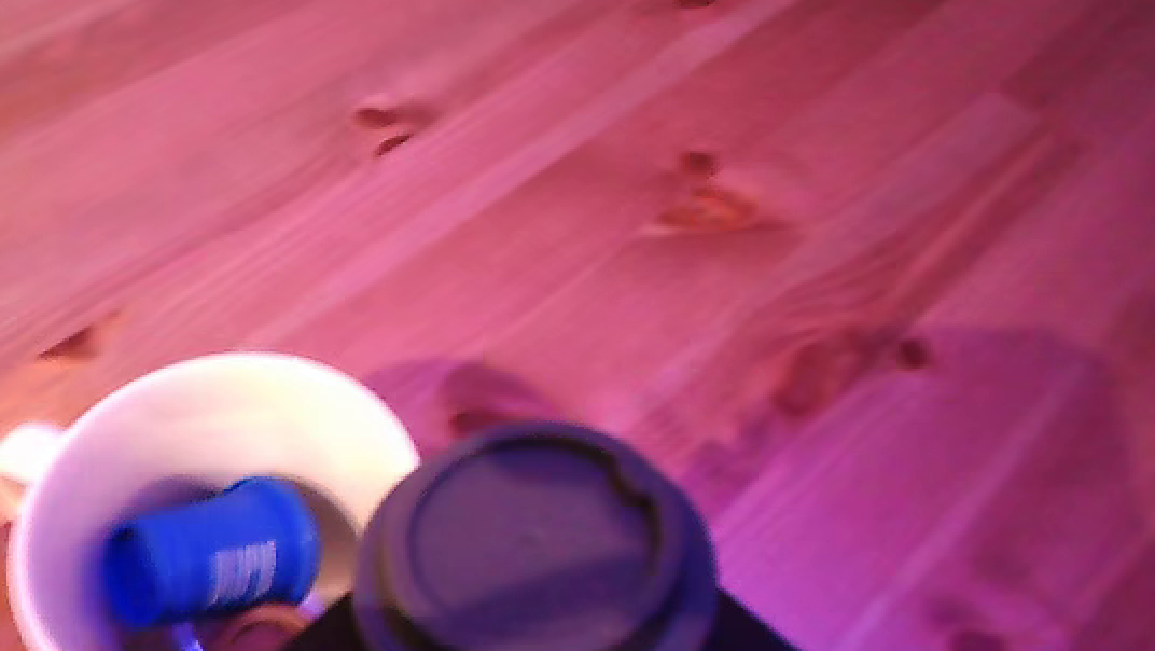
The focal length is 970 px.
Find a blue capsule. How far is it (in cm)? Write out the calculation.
Pixel: (212, 550)
Edges: (102, 570), (317, 533)
Size in the image = √((317 − 102)² + (570 − 533)²) = 218 px
Real size ≈ 4.9 cm
Distance = focal length × real size ÷ size in the image = 970 × 4.9 ÷ 218 = 21.8 cm
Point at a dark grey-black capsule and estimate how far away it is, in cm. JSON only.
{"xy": [531, 570], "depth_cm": 8.6}
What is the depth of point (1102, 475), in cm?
31.0
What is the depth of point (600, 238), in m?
0.357
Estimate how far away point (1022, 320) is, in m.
0.346
